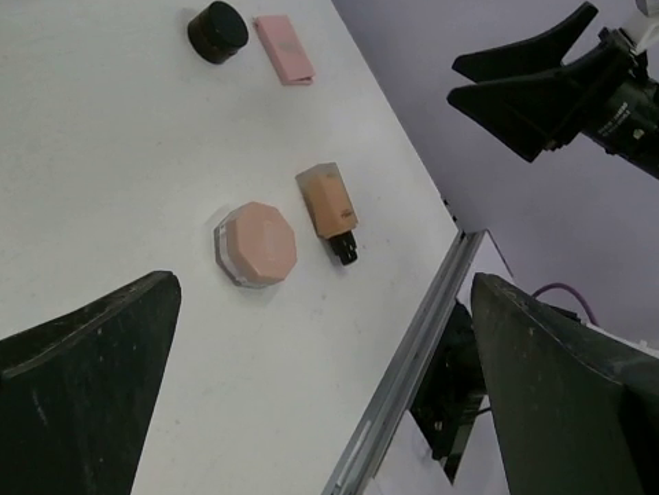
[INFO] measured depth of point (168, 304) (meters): 0.147
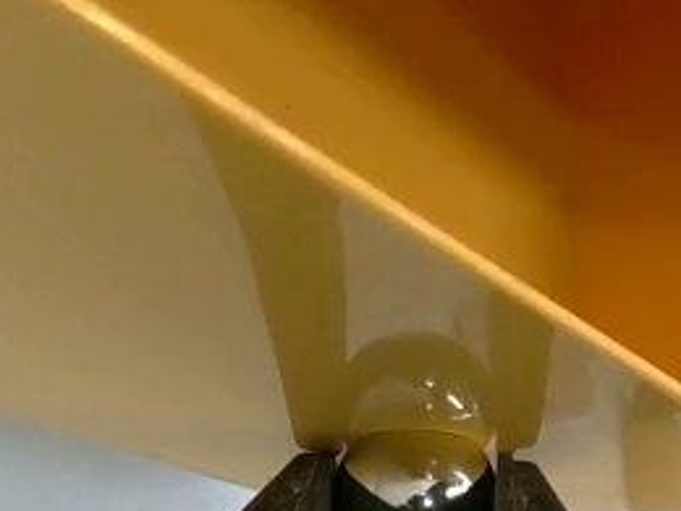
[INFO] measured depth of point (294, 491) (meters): 0.126
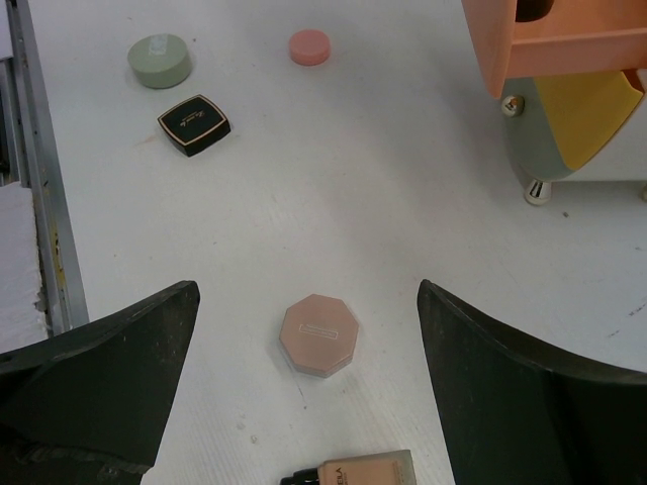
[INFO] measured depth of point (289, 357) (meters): 0.333
